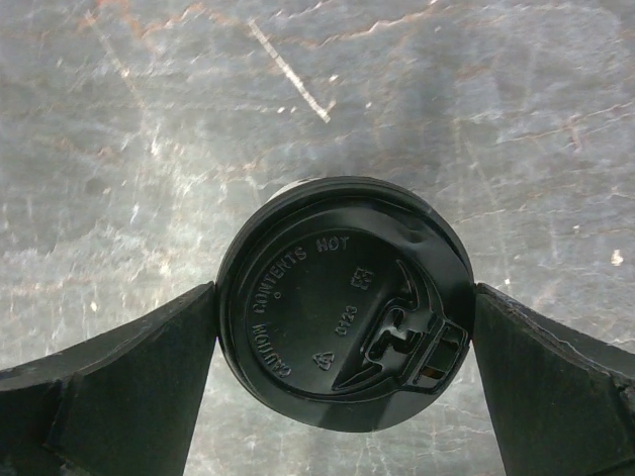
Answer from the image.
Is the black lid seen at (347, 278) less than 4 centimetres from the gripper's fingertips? yes
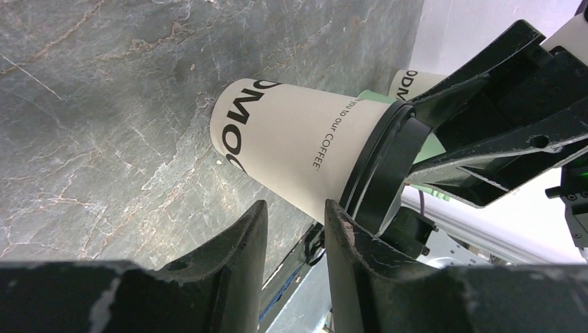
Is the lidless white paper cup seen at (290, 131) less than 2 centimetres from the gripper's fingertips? no
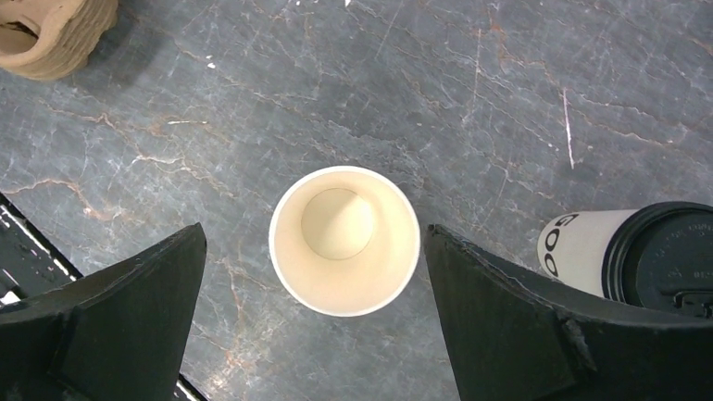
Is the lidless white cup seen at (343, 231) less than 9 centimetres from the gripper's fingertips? no
